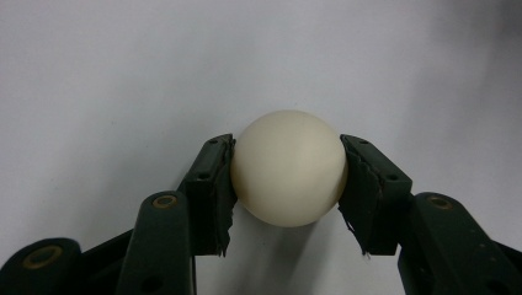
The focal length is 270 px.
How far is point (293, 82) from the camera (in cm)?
13.2
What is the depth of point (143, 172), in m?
0.12
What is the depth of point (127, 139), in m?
0.12
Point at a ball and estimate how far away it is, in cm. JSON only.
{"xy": [288, 166], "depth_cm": 6.9}
